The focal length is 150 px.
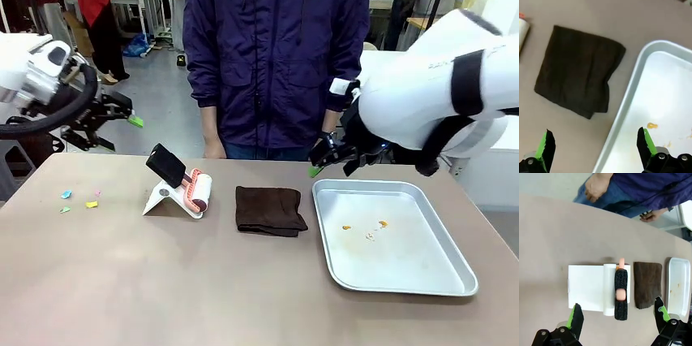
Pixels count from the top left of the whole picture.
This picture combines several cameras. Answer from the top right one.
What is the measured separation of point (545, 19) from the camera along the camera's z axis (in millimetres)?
347

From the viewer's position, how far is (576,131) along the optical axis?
1.049 feet

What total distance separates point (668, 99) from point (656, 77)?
5.1 centimetres

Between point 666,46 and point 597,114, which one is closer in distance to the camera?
point 666,46

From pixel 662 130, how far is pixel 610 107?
0.380 feet

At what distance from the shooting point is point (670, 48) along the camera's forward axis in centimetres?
27.9

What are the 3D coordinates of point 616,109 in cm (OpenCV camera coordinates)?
(2.3, 4.6, 31.0)

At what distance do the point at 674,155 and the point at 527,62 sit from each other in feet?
1.32

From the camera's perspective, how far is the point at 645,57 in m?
0.29

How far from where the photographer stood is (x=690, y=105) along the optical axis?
11.17 inches

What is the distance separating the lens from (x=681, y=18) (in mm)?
297

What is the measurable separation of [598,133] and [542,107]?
0.14 meters

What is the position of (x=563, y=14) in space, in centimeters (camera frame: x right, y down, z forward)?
(-10.0, -17.5, 33.9)

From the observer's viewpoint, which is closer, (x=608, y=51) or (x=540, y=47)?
(x=608, y=51)

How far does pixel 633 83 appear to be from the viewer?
284mm

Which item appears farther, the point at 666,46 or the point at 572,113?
the point at 572,113

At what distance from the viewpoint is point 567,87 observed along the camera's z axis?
30.9cm

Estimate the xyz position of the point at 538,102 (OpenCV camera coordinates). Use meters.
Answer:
(-0.156, 0.037, 0.337)

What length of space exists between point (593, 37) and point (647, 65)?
0.406 ft

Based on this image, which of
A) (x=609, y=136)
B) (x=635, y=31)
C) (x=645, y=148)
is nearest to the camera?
(x=645, y=148)

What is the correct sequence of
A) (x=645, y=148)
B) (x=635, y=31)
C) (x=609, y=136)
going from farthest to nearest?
(x=635, y=31), (x=609, y=136), (x=645, y=148)

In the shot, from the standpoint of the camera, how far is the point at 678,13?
298 mm

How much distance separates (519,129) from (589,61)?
0.817 ft
